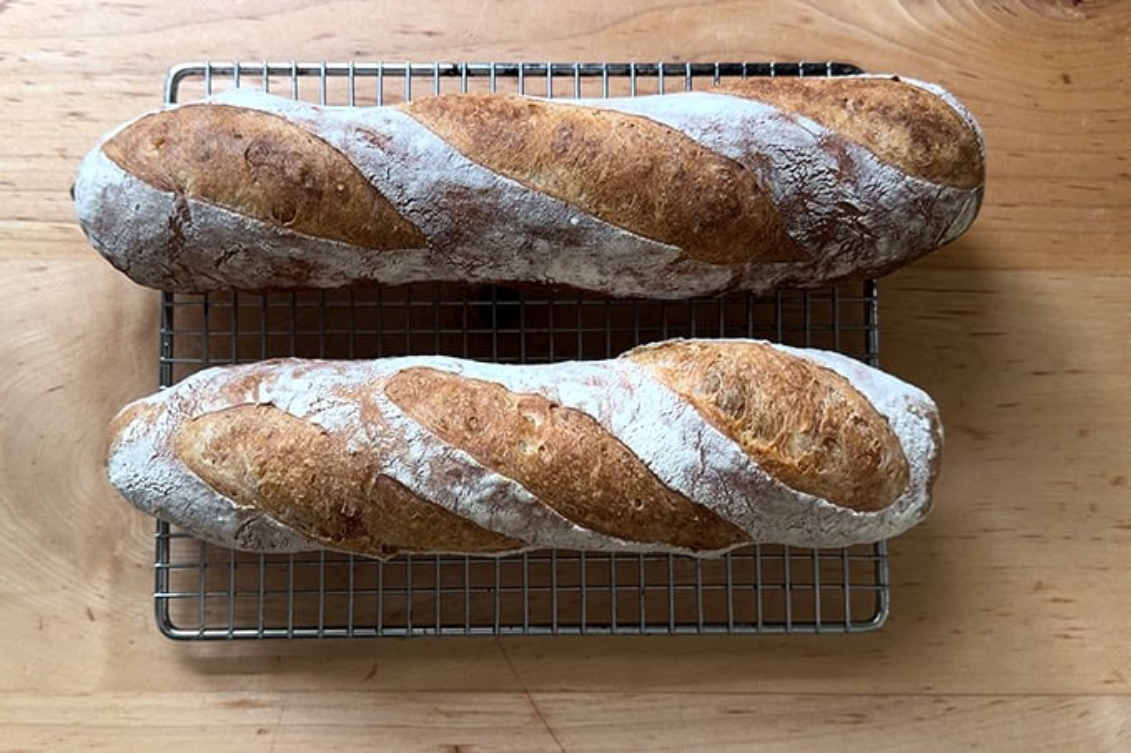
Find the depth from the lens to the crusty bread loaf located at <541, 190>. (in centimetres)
around 63.8 centimetres

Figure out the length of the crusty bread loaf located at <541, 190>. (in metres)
around 0.370 metres

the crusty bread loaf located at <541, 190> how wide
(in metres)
around 0.073 metres

